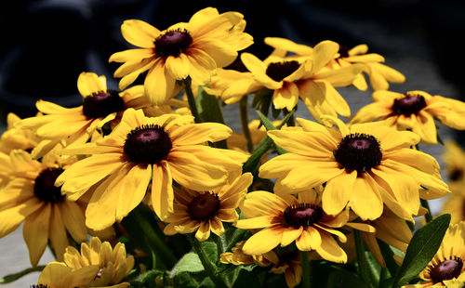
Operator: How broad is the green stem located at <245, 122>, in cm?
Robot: 0.4 cm
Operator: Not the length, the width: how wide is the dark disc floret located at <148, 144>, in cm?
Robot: 2.0 cm
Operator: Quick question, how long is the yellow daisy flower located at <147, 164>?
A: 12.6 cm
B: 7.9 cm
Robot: B
